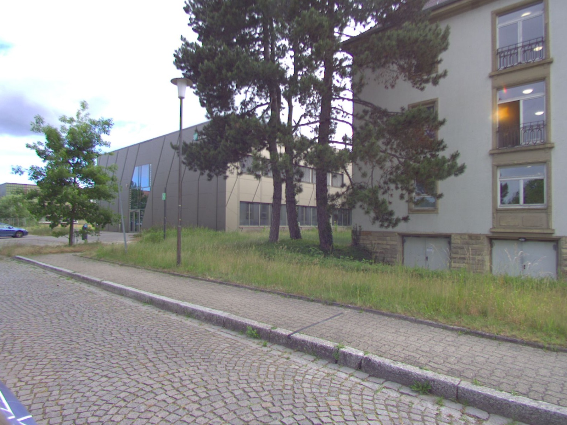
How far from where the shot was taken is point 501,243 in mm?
16320

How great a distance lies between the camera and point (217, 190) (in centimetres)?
2960

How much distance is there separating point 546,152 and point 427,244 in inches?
252

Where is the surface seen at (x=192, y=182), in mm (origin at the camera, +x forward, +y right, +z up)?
(32312, -8393, 2659)

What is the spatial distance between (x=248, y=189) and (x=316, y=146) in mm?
19340

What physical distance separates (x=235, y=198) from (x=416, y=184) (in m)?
18.9

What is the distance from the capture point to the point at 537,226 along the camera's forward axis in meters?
15.2

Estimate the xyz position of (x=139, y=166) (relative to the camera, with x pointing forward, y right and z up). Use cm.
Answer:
(3900, -1600, 494)

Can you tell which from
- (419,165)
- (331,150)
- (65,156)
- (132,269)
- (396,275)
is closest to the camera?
(396,275)

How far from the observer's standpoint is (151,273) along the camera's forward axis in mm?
10125

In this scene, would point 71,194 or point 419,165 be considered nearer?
point 419,165

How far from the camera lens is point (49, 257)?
48.4ft

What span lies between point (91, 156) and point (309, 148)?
499 inches

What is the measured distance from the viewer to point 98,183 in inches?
709

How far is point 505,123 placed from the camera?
64.2 ft

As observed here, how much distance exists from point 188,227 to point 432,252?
58.8 ft

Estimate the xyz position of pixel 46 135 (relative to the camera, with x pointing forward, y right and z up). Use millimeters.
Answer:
(18681, -12711, 4035)

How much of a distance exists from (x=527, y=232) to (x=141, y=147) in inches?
1419

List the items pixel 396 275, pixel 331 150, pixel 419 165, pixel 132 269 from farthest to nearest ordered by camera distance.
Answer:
pixel 419 165
pixel 331 150
pixel 132 269
pixel 396 275

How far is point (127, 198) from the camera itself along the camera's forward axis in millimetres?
40751

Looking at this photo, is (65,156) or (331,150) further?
(65,156)

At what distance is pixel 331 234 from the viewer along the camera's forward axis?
18.1m

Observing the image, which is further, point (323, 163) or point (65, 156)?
point (65, 156)
